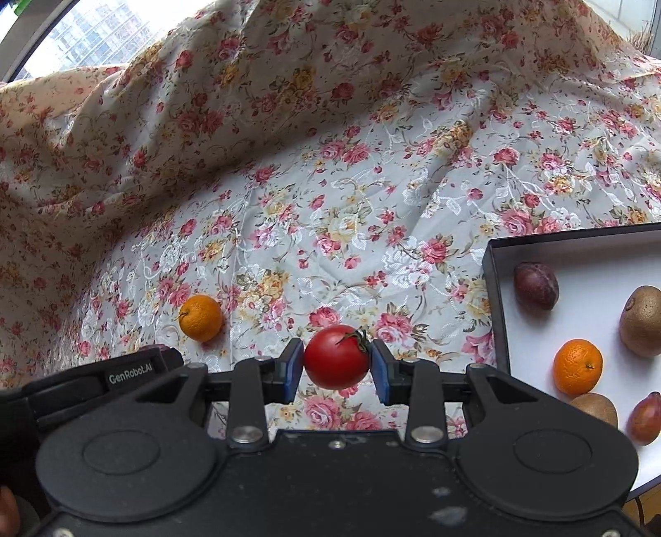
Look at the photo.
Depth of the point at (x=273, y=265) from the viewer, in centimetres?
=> approximately 27.6 cm
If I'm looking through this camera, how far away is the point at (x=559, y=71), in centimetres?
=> approximately 26.7 cm
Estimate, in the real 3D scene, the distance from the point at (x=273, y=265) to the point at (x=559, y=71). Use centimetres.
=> approximately 44.3 cm
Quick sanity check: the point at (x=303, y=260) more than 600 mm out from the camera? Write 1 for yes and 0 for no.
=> 0
